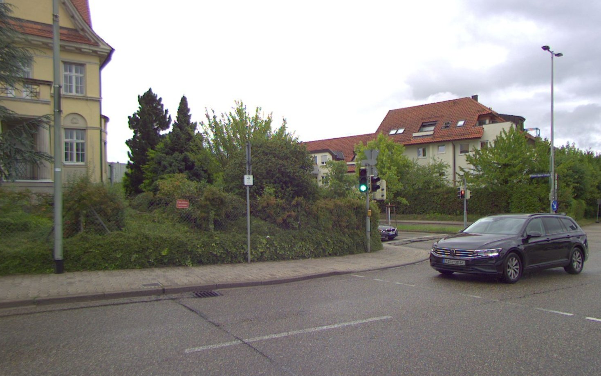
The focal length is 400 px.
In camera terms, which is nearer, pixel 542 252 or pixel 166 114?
pixel 542 252

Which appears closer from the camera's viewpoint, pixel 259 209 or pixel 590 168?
pixel 259 209

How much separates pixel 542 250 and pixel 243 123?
12.1 metres

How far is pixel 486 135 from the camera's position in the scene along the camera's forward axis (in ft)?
149

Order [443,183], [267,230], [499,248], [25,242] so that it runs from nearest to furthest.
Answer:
[25,242] < [499,248] < [267,230] < [443,183]

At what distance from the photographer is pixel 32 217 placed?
9.84m

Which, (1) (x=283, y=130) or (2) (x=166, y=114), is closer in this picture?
(1) (x=283, y=130)

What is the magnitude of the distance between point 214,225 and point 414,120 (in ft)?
151

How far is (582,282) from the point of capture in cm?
841

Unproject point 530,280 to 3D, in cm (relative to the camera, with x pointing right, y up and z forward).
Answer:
(484, -189, 862)

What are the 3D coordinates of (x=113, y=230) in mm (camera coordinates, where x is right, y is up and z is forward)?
(-4162, -918, 8791)

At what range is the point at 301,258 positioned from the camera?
1130 cm

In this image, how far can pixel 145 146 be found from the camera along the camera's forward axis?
2164 centimetres

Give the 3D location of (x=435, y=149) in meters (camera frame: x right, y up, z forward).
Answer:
(16.05, 4.34, 48.62)

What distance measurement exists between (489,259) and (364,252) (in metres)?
4.98

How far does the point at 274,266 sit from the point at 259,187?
4597 millimetres

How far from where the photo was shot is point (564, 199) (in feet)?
119

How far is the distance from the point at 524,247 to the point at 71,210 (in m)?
10.3

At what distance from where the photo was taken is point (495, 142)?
38.4m

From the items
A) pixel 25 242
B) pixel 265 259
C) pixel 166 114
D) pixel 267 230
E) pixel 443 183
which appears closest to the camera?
pixel 25 242

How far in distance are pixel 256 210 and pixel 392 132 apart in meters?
42.2

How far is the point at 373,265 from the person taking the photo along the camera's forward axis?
10.9m

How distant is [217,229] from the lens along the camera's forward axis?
36.0 feet
